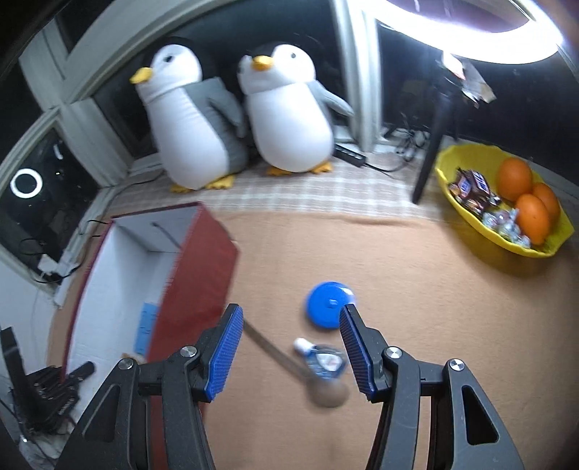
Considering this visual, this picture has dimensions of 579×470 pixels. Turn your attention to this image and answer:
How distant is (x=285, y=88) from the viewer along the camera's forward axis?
0.760ft

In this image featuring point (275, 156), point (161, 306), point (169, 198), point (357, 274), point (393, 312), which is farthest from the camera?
point (169, 198)

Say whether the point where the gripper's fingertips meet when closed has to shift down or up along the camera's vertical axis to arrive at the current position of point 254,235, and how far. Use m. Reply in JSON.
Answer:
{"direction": "up", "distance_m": 0.059}

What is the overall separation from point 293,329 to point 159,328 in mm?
135

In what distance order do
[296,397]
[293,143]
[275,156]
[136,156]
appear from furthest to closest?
[136,156]
[275,156]
[293,143]
[296,397]

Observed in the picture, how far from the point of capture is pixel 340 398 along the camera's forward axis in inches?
7.07

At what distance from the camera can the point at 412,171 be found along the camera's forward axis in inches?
11.98

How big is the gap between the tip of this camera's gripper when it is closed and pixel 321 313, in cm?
9.6

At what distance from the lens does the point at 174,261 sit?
1.016ft

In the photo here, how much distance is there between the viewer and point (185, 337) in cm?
18.4

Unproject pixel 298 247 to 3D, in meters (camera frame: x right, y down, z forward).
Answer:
(0.009, -0.005, 0.279)

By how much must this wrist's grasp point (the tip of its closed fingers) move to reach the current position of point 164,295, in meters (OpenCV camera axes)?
(-0.105, 0.000, 0.031)

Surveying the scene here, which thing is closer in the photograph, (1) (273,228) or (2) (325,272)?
(2) (325,272)

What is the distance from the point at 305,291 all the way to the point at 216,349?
0.174 metres

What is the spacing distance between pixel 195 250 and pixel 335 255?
6.18 inches

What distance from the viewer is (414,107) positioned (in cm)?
23.1

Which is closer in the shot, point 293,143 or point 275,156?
point 293,143

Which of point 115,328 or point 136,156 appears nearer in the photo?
point 115,328

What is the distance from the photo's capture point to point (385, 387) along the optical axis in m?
0.061

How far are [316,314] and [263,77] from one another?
0.294 metres

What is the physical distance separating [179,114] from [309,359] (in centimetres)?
37.2

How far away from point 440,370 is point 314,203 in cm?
27.5

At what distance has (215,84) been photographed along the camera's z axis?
26.8 cm

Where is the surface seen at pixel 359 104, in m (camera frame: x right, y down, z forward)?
(0.107, -0.226, 0.278)

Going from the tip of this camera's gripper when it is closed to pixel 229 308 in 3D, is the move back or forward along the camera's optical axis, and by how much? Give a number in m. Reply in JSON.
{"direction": "back", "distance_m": 0.019}

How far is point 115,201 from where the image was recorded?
48.9cm

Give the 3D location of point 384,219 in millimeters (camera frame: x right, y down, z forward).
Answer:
(121, -40, 268)
